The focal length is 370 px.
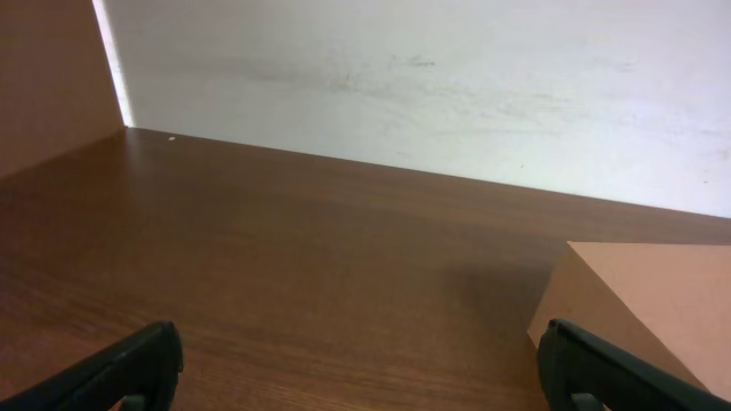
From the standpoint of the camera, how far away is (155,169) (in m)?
0.548

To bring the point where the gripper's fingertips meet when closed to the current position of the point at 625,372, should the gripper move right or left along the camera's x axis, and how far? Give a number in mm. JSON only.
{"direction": "right", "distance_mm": 47}

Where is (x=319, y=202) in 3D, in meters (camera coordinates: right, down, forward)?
(-0.065, -0.005, 0.504)

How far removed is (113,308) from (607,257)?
0.398 metres

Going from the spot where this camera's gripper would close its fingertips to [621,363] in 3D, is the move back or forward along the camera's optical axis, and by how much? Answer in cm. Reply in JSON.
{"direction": "back", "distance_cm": 2.7}

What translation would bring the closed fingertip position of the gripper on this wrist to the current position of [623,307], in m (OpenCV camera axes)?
(0.161, 0.030, 0.134)

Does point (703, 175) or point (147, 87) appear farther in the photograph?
point (147, 87)

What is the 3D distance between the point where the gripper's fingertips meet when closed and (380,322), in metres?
0.243

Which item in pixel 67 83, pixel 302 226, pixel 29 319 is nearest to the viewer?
pixel 29 319

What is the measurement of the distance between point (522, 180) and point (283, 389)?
49.3cm

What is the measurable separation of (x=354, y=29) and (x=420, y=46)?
10.0cm

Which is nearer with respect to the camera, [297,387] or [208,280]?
[297,387]

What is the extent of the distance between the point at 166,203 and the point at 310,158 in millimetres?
240

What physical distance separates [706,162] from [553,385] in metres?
0.645

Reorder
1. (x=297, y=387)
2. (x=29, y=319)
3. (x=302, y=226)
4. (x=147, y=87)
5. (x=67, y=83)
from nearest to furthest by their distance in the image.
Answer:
(x=297, y=387) → (x=29, y=319) → (x=302, y=226) → (x=67, y=83) → (x=147, y=87)

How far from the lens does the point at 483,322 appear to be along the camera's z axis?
33.9 centimetres

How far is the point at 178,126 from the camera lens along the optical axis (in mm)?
677

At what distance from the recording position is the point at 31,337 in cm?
28.5

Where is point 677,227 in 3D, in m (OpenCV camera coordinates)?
(0.446, 0.030, 0.527)

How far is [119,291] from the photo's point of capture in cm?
33.3

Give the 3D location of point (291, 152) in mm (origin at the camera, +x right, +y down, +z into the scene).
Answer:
(-130, -94, 643)

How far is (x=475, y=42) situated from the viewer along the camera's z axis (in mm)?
520

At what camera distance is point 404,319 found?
1.093ft

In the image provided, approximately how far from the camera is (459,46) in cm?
52.6

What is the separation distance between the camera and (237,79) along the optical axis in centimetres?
61.3

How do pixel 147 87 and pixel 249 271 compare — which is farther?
pixel 147 87

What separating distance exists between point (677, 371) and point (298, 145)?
0.571 metres
